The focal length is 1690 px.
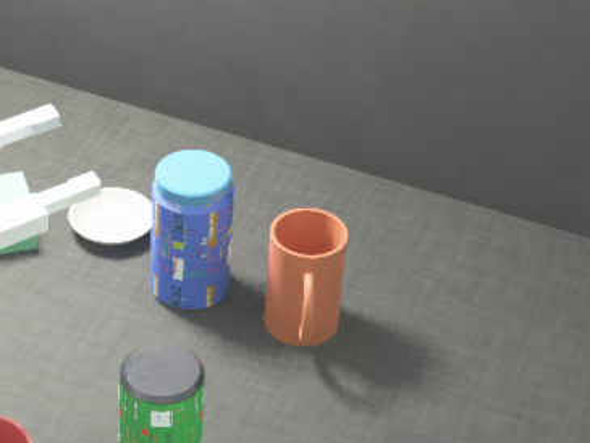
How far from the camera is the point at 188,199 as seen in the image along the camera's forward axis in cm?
146.8

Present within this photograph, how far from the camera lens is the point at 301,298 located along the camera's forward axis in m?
1.49

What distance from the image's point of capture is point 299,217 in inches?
59.53

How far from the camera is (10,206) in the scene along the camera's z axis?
4.274 feet

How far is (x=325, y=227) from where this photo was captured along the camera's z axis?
4.969 ft

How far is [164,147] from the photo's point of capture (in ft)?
5.71
